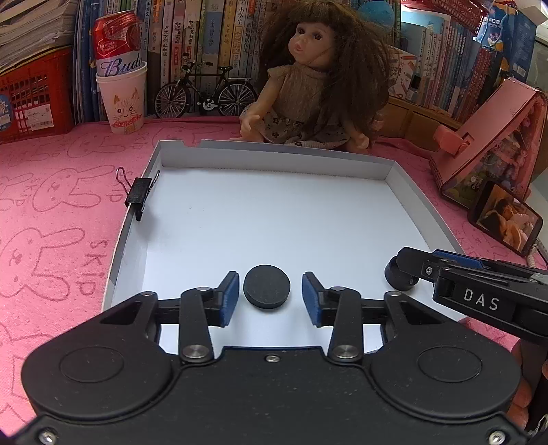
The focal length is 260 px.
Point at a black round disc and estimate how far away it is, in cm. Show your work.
Location: (267, 286)
Endpoints: (244, 279), (288, 294)
Size in the image = sqrt((288 - 244)**2 + (294 - 279)**2) = 46 px
Actual size ~ 3.3 cm
Distance = focal length * actual size / size in the image = 260 * 3.3 / 46 = 18.7 cm
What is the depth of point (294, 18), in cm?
26.3
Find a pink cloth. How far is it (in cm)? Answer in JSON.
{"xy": [61, 196], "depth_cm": 20.8}
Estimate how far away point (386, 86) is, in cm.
30.0
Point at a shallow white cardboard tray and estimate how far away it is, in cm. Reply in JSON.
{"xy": [225, 206], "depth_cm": 24.2}
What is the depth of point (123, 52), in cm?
23.5
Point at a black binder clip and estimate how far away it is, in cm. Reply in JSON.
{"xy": [137, 192], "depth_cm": 18.3}
